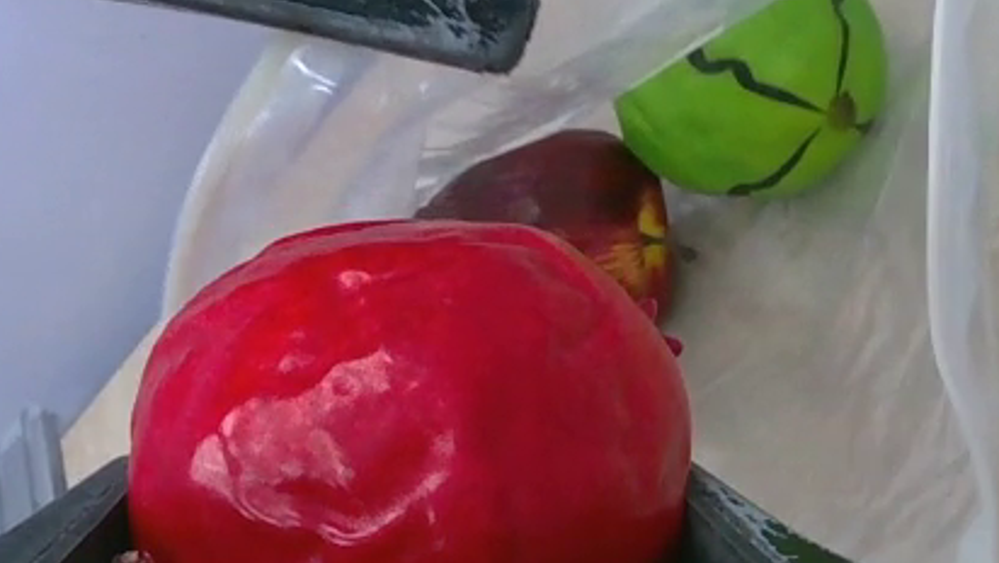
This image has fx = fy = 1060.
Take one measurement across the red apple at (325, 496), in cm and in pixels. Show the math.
Actual size ≈ 6.1 cm
Opposite edges: (129, 480), (680, 527)
Size in the image = √((680 − 129)² + (527 − 480)²) = 553 px
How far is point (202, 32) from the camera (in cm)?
53.3
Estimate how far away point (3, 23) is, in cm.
49.4
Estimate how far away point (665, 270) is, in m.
0.345
